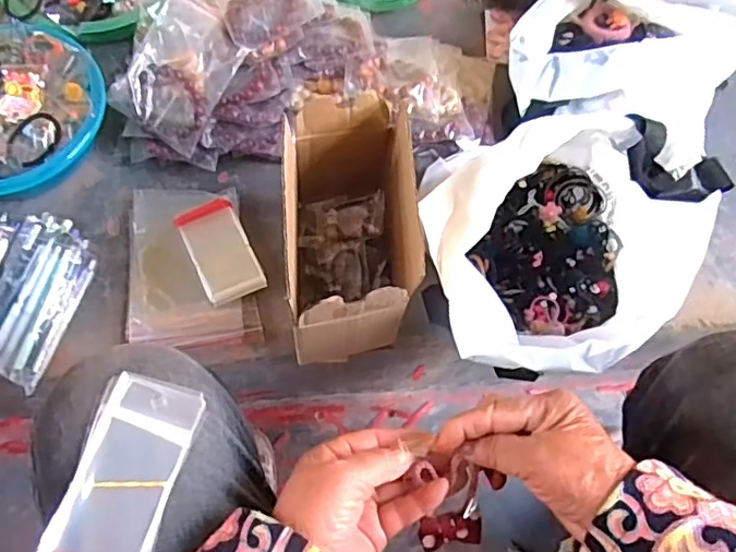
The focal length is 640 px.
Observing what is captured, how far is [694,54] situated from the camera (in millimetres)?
765

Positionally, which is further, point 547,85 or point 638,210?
point 547,85

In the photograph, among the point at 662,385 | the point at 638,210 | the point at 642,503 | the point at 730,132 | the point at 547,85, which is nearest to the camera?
the point at 642,503

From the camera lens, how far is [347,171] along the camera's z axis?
692mm

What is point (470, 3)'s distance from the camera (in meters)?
0.905

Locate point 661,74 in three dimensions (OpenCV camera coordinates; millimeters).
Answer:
(340, -234, 745)

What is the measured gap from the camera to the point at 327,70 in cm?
73.5

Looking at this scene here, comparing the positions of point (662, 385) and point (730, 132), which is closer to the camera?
point (662, 385)

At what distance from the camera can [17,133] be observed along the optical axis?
67.6cm

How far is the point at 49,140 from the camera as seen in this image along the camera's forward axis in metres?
0.688

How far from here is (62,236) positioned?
66.7 cm

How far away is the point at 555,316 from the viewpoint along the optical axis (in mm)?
692

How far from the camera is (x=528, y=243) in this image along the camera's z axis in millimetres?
706

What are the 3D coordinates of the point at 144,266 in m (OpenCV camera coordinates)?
(-0.248, -0.010, 0.702)

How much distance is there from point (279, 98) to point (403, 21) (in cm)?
27.4

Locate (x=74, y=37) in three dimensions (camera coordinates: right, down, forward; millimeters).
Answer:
(-345, -280, 740)

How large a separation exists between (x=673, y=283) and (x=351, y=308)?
306 mm

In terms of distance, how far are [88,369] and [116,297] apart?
0.325 m

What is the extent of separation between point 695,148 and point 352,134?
1.424 ft

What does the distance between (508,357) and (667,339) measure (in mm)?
283

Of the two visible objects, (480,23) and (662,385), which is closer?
(662,385)

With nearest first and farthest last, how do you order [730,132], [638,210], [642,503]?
[642,503], [638,210], [730,132]

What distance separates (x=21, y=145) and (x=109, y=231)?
127mm
